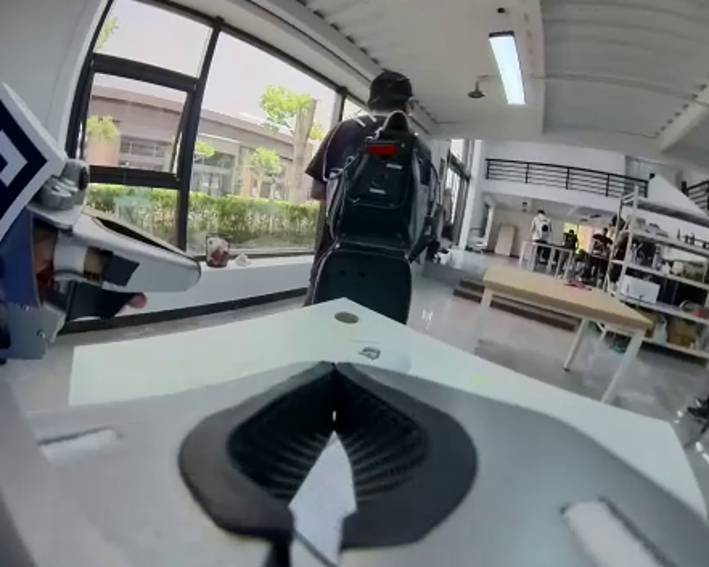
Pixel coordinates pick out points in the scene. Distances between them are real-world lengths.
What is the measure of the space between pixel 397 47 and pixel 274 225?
2553mm

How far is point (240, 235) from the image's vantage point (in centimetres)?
241.7

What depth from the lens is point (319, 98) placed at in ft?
7.841

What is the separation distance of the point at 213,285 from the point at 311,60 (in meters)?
2.601

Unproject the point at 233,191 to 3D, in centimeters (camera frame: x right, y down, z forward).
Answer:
(-123.4, -91.3, 216.0)

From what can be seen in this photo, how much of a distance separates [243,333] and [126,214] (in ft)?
6.543

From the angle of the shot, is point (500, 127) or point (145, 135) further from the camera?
point (500, 127)

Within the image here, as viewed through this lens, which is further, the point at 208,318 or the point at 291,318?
the point at 208,318

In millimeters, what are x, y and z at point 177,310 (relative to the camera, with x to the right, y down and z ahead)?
(-1577, 293, 1873)

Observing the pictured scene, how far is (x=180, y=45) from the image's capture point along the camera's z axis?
1101mm

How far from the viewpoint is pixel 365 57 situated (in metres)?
2.094

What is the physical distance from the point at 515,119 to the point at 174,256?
4.696 m

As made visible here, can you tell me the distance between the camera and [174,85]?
1.231 metres

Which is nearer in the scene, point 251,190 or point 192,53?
point 192,53

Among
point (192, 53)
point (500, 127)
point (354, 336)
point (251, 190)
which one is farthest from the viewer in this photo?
point (500, 127)

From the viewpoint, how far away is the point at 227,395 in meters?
0.279

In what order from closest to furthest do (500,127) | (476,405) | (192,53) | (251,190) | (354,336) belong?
(476,405), (354,336), (192,53), (251,190), (500,127)

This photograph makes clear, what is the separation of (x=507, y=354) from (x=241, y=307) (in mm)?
2648

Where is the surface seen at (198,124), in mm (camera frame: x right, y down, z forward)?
(-1304, -1295, 1499)

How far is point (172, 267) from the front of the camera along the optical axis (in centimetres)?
15.0

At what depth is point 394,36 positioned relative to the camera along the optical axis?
5.624 feet

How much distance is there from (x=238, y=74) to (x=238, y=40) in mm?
357

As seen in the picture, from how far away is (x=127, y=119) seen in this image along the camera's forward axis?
44.37 inches
